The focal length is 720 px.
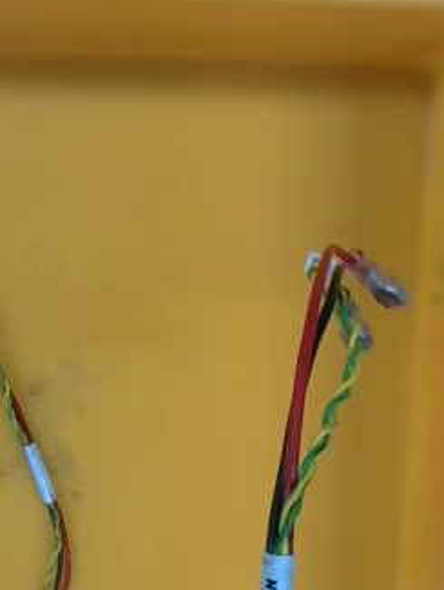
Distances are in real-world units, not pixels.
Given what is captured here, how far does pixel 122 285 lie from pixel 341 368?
0.08 m

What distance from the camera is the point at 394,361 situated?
0.26 m

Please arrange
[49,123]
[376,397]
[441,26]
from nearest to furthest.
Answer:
[441,26], [49,123], [376,397]

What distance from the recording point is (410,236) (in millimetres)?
256

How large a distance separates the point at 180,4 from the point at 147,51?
52 mm

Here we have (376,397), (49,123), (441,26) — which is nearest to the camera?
(441,26)

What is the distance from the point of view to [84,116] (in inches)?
9.63

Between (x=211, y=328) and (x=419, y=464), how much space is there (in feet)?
0.31

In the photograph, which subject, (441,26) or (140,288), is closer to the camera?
(441,26)

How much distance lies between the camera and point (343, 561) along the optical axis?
0.28m

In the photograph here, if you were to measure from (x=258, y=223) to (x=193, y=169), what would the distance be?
28mm

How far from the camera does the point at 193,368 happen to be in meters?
0.26

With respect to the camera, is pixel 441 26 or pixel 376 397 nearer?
pixel 441 26

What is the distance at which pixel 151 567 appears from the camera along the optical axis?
0.27 meters

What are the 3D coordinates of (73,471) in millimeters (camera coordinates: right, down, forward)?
(-55, 66, 264)

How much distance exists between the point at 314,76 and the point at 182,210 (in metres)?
0.06

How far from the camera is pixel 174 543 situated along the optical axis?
27.1 centimetres

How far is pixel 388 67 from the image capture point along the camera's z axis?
9.71 inches

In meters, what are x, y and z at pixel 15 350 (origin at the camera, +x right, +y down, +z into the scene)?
(-0.072, 0.020, 0.255)

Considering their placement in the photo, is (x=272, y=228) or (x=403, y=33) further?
(x=272, y=228)

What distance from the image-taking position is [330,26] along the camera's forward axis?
204mm

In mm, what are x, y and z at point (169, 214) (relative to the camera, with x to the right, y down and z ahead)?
(-17, -27, 251)

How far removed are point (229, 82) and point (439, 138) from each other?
73 mm
